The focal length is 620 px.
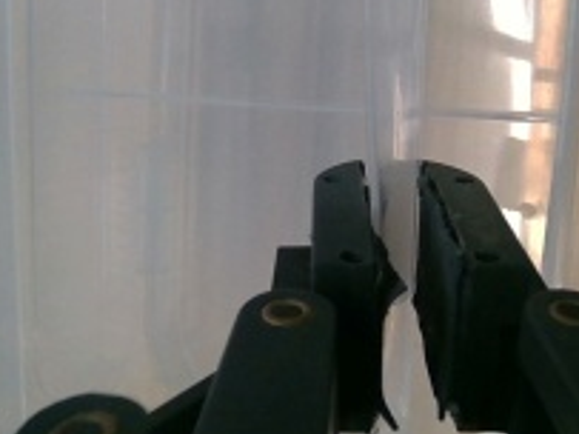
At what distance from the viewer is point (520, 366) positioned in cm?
7.1

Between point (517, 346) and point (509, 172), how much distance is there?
0.21m

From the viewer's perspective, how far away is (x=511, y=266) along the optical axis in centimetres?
7.5

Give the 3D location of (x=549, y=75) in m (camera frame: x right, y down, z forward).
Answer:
(0.110, -0.060, 0.252)

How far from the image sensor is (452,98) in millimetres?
270

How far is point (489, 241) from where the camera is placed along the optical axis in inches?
3.23

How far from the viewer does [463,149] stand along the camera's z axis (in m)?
0.27

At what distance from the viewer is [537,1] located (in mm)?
244

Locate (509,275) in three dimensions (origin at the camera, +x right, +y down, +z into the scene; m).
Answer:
(0.027, 0.007, 0.075)

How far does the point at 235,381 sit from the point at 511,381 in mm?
36

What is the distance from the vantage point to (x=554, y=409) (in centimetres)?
6.2

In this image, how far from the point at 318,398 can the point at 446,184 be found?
1.96 inches

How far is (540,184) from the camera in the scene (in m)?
0.27

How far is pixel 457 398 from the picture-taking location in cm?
8.1

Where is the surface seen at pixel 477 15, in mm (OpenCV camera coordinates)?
(81, -87, 257)
